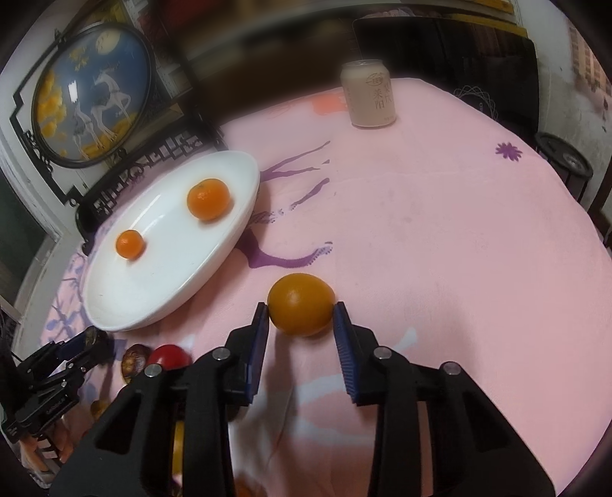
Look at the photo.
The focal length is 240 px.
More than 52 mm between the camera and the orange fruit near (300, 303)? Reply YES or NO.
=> YES
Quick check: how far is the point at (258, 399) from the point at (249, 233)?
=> About 139 mm
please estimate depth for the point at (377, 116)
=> About 255 mm
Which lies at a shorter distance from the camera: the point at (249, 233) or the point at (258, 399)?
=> The point at (258, 399)
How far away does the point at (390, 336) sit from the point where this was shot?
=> About 118 mm
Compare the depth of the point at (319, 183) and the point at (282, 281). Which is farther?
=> The point at (319, 183)
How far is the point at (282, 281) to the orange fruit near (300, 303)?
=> About 17 mm
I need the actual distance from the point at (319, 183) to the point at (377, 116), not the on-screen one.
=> About 137 mm
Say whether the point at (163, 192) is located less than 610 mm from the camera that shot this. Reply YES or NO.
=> YES
